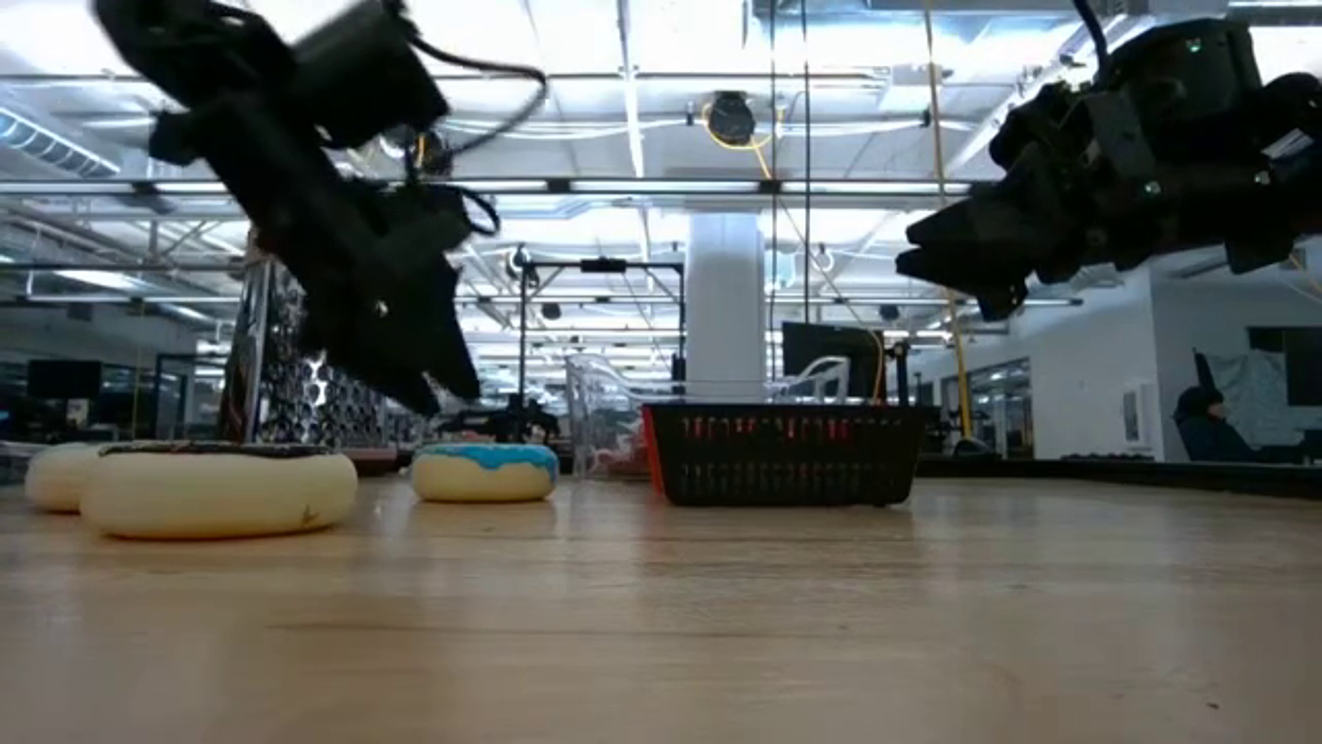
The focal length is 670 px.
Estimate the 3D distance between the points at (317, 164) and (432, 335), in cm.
11.7
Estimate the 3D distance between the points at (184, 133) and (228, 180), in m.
0.032
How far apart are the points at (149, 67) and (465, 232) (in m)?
0.195
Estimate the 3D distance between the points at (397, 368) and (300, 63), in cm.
18.3
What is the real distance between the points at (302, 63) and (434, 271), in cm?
13.3
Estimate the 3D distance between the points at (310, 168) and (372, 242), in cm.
9.4
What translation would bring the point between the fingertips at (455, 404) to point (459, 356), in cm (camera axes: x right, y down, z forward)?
1.3, -2.9, -3.6
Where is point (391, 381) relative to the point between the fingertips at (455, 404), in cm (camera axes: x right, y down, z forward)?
-4.6, -1.4, 1.3
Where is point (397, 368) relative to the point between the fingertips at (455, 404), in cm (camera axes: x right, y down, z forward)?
-4.3, -2.2, 1.8
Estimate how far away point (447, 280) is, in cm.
37.6
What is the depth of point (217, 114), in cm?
35.4
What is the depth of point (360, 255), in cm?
31.8
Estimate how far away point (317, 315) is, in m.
0.437
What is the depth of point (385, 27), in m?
0.365
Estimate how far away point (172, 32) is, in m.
0.354
